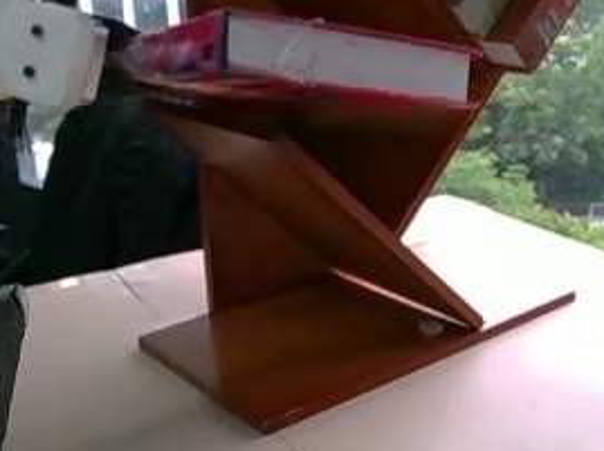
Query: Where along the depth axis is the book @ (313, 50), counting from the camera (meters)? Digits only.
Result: 0.364
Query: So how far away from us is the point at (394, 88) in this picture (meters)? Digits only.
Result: 0.394
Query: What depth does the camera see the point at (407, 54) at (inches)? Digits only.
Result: 15.4
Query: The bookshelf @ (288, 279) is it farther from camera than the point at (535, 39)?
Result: Yep
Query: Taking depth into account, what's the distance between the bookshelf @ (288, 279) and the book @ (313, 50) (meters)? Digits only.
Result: 0.323
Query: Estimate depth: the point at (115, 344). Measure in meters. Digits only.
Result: 0.610
